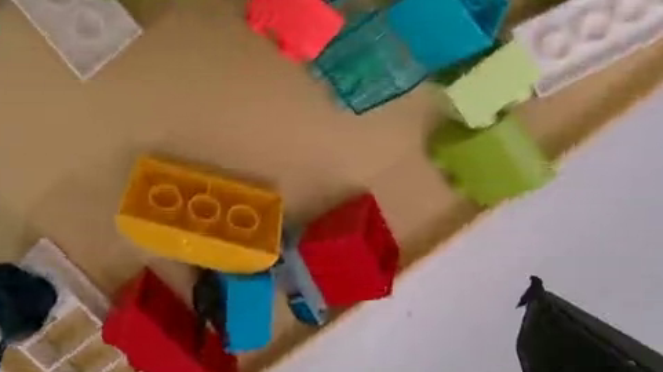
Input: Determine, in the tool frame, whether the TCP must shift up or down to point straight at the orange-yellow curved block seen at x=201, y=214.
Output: Down.
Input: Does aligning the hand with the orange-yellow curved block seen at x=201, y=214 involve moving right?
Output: Nope.
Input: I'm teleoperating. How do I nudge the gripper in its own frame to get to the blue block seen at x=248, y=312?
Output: Left by 0.3 cm, then down by 8.9 cm, then forward by 9.3 cm.
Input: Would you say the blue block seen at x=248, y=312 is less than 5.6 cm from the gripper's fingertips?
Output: Nope.
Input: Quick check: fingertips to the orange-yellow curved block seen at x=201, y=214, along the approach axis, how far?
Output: 11.4 cm.
